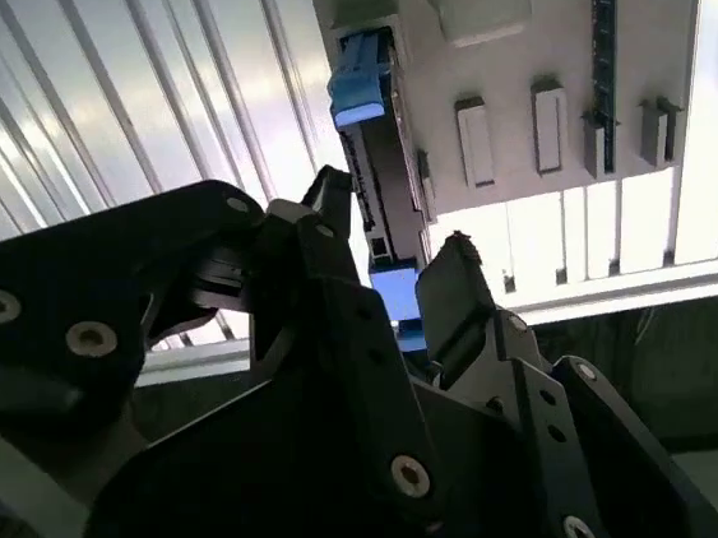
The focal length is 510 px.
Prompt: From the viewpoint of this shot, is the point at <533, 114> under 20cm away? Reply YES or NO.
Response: NO

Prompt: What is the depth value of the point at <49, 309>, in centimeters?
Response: ~6.6cm

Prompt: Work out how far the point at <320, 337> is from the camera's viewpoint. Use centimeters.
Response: ~8.5cm

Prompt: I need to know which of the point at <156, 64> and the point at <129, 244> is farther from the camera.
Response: The point at <156, 64>

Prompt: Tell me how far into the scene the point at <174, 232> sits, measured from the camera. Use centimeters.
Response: ~9.0cm

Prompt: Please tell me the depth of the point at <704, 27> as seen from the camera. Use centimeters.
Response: ~29.2cm

